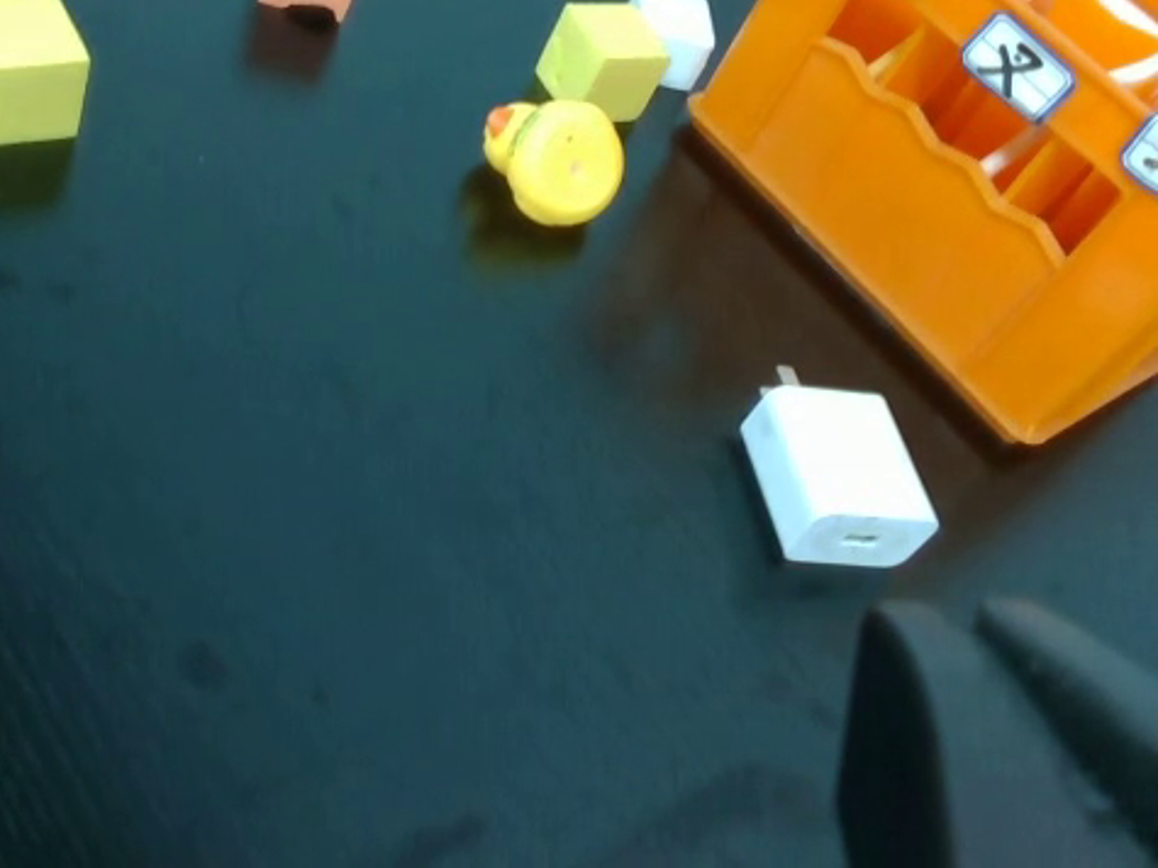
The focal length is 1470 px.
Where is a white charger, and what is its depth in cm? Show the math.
Pixel: (837, 474)
Edge pixels: (806, 386), (869, 568)
Size in the image = √((869 - 806)² + (568 - 386)²) = 193 px
True size ≈ 6.4 cm
Depth = focal length × true size / size in the image = 1470 × 6.4 / 193 = 48.7 cm
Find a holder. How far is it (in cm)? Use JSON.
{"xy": [961, 210], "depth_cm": 55.2}
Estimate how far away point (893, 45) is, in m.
0.578
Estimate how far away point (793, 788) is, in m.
0.436
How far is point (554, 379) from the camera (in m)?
0.512
